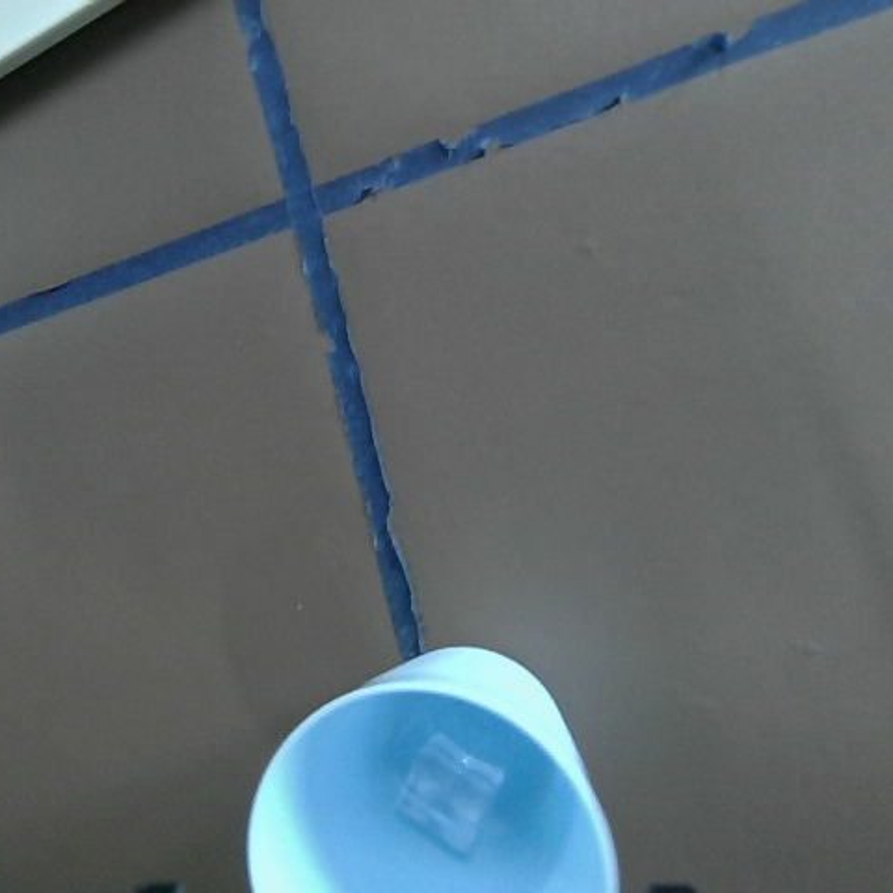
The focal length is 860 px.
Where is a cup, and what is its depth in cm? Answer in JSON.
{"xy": [436, 780], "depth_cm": 24.3}
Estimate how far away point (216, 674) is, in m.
0.28
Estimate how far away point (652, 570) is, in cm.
24.3
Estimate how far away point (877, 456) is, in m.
0.23
